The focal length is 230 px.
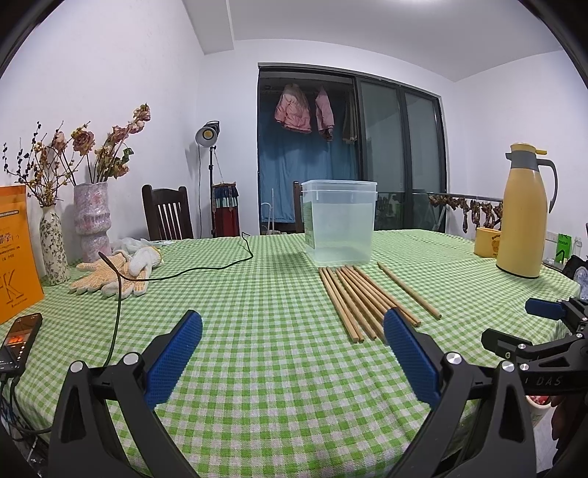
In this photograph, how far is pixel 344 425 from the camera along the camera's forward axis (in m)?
0.116

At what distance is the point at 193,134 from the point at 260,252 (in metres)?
1.738

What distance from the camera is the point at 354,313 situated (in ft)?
0.897

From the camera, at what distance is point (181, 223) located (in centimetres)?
108.4

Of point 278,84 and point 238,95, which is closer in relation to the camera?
point 238,95

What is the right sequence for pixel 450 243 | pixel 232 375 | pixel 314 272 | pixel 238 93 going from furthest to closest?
pixel 238 93
pixel 450 243
pixel 314 272
pixel 232 375

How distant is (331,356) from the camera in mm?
195

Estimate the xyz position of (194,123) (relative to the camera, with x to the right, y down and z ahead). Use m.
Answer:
(-0.893, -1.150, 1.723)

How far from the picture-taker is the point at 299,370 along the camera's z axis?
17.8 cm

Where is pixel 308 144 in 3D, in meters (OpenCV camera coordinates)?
(0.269, -1.537, 3.122)

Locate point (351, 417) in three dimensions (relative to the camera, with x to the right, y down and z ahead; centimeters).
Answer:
(4.3, 12.0, 12.3)

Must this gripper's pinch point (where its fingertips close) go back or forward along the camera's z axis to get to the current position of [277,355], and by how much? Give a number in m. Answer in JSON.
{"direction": "forward", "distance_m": 0.069}

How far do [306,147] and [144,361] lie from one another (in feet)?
11.305

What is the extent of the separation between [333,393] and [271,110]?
343.4 centimetres

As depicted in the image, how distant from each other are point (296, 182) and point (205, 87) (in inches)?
58.27

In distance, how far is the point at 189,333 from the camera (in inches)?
3.75

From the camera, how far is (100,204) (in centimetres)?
46.9

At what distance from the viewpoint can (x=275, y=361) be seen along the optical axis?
191mm

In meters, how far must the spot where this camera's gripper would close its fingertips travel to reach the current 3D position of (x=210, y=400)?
0.106

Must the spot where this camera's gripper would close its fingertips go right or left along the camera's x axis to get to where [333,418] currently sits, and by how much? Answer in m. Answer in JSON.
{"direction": "right", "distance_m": 0.030}

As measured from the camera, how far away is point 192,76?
56.55 inches

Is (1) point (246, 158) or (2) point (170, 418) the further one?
(1) point (246, 158)

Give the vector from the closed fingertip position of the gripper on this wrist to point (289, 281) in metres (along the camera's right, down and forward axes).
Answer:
(-0.003, 0.024, 0.257)

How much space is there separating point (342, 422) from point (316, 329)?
12.7 centimetres

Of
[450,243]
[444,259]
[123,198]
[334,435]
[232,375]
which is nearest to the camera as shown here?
[334,435]

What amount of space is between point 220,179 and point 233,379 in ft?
6.292

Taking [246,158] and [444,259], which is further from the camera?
[246,158]
